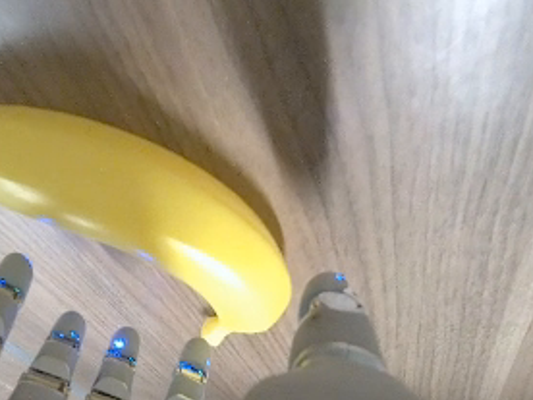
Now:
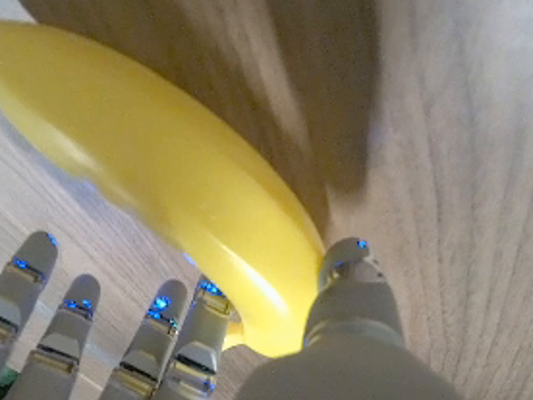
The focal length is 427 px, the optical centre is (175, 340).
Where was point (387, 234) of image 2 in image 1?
[289, 233]
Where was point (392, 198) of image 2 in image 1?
[286, 200]
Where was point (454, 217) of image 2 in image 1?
[338, 213]
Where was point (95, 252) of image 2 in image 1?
[40, 274]
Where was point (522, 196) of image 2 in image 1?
[384, 190]
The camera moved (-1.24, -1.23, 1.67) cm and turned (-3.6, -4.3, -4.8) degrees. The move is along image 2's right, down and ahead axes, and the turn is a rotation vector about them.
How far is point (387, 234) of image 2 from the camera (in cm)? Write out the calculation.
Match in image 1: (289, 233)
Lens distortion: small, but non-square pixels can throw off triangulation
Estimated depth ≈ 15.6 cm
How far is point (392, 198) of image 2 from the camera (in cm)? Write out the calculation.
Match in image 1: (286, 200)
Lens distortion: small, but non-square pixels can throw off triangulation
Estimated depth ≈ 14.1 cm
